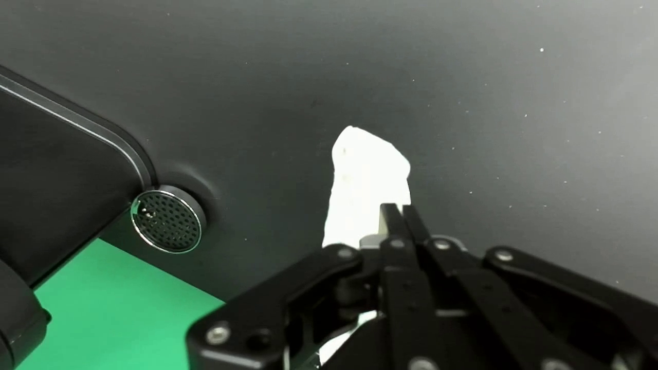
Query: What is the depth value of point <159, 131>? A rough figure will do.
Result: about 44 centimeters
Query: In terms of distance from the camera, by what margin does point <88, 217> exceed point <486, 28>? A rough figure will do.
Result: about 6 centimeters
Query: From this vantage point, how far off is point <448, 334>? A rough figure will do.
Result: about 9 centimeters
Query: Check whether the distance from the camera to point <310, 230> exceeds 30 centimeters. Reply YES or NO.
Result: YES
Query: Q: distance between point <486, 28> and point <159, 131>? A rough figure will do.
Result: about 36 centimeters
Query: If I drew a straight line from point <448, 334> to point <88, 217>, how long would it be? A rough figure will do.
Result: about 41 centimeters
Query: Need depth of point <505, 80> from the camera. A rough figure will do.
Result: about 35 centimeters
